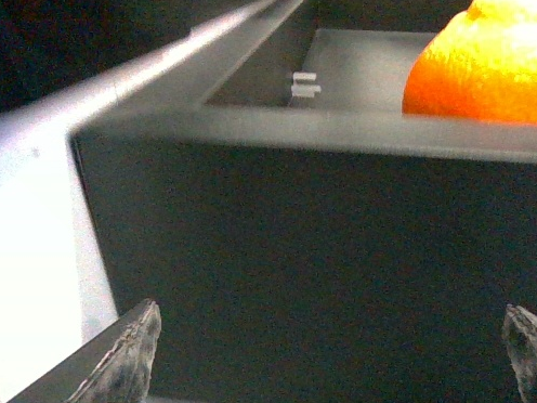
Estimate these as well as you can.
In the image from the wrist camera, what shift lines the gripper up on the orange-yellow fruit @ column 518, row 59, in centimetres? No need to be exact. right by 8, up by 4
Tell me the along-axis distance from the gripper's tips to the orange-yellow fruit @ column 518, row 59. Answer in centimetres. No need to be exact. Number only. 10
